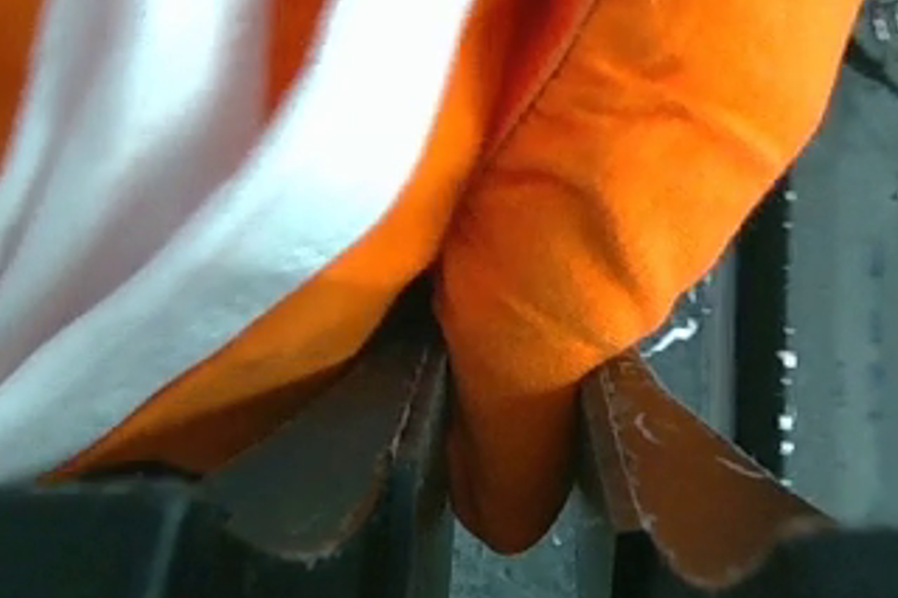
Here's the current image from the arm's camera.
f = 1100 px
Q1. Do I correct left or right to get aligned with the orange-and-white underwear at (669,43)? Answer in a sentence.
A1. It's right for the orange-and-white underwear at (669,43).

